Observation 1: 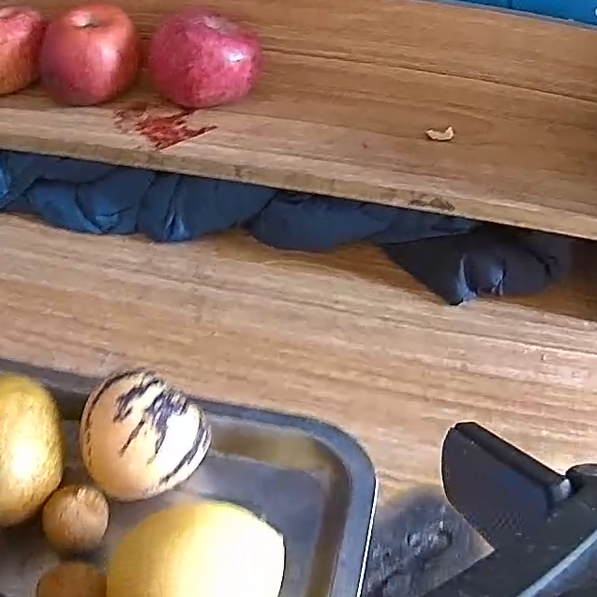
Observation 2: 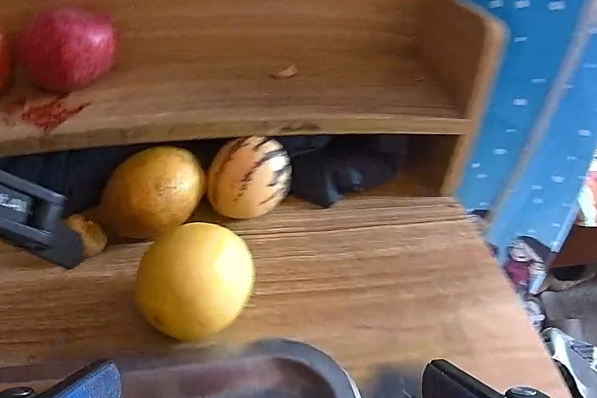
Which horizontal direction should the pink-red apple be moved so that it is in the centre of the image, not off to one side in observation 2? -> right
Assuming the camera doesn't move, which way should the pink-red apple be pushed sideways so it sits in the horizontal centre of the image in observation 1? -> right
